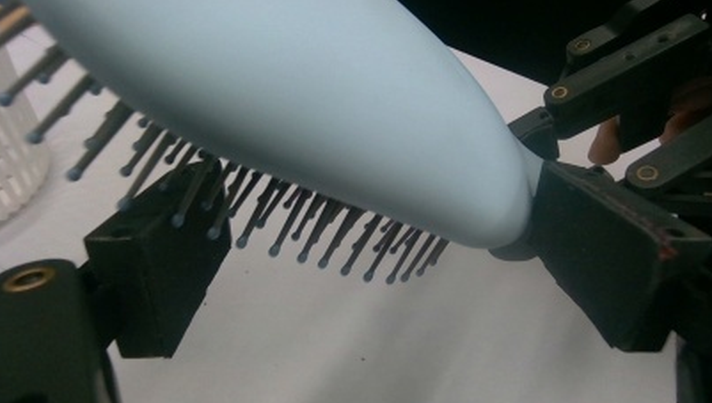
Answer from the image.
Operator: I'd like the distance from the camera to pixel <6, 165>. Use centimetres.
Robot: 17.9 cm
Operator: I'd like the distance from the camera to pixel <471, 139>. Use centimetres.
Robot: 8.6 cm
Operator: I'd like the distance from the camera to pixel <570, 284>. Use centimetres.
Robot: 8.1 cm
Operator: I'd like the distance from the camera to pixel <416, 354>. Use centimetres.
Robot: 18.2 cm
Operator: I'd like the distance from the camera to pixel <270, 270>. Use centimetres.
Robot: 20.0 cm
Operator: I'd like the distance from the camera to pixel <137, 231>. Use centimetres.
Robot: 6.9 cm
